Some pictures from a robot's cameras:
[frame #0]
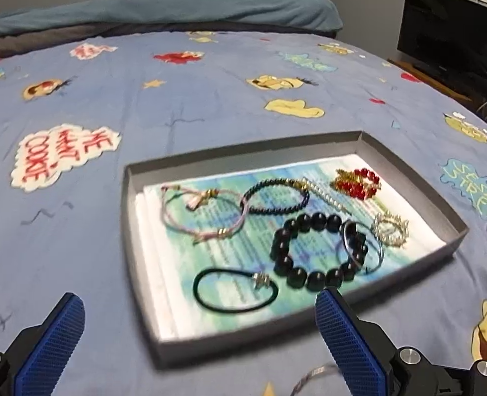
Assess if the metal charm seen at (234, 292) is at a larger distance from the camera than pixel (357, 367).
Yes
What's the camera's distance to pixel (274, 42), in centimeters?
93.6
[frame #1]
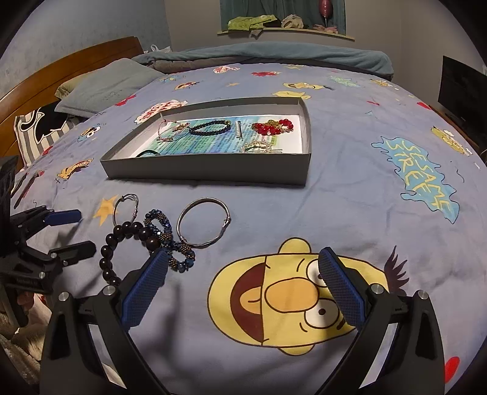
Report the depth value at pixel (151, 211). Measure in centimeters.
18.0
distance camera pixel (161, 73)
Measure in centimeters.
102.4
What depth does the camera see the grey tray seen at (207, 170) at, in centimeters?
19.0
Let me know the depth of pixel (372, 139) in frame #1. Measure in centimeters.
22.9
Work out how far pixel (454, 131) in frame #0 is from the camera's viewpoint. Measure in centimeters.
53.9
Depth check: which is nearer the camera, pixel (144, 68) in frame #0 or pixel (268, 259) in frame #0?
pixel (268, 259) in frame #0
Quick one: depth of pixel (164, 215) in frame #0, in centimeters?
27.7
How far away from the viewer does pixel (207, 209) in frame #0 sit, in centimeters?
28.8
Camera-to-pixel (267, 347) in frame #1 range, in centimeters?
9.2
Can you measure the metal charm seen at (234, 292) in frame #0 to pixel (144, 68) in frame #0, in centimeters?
59.1
